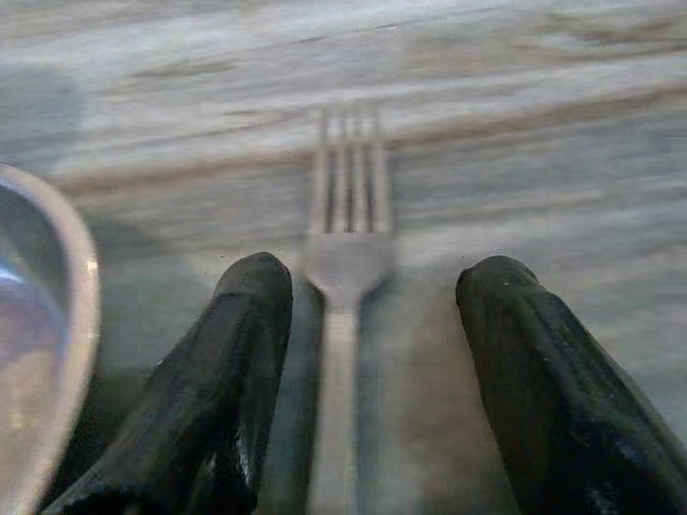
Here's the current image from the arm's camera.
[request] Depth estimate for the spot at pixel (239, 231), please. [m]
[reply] Around 0.115 meters.
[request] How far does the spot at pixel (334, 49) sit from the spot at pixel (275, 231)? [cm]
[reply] Around 9.9 centimeters.
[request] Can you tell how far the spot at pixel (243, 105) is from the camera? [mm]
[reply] Around 154 millimeters.
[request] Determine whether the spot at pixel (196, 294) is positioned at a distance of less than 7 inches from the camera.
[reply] Yes.
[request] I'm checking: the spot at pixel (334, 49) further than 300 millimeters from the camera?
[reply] No.
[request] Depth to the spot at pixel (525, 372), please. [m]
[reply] Around 0.071 meters.
